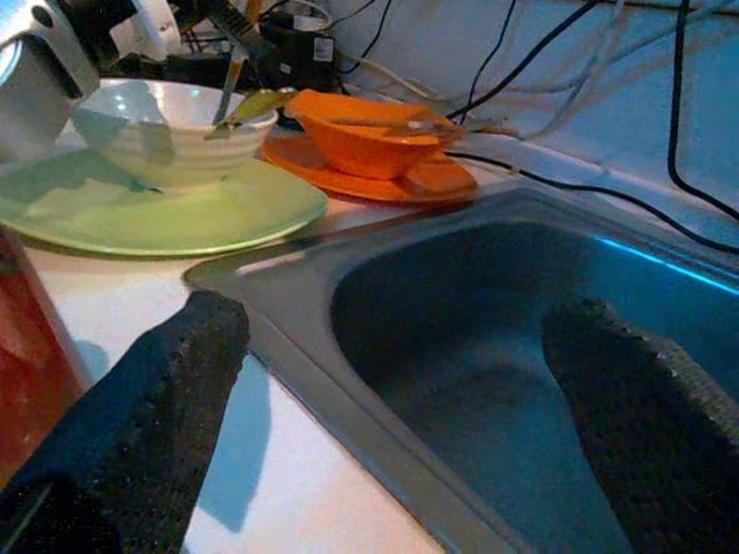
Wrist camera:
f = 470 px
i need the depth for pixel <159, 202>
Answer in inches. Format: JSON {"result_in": 13.2}
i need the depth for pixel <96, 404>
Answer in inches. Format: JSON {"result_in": 2.4}
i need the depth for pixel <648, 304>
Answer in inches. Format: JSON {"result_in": 16.7}
